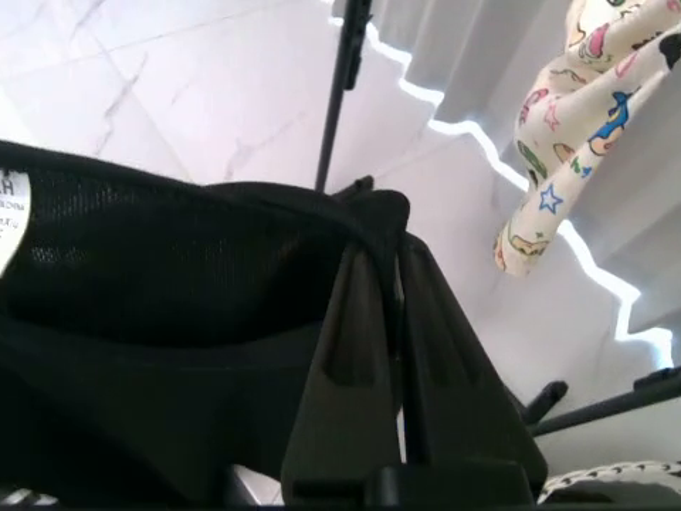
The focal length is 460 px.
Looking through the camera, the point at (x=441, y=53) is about 1.5 m away.
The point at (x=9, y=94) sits 1.3 m from the camera.
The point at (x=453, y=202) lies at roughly 1.3 m from the camera.
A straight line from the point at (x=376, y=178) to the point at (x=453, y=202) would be 0.2 m long.
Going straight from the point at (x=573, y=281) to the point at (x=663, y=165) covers 0.4 m.
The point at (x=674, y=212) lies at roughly 1.1 m from the camera.
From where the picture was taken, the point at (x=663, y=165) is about 1.1 m away.
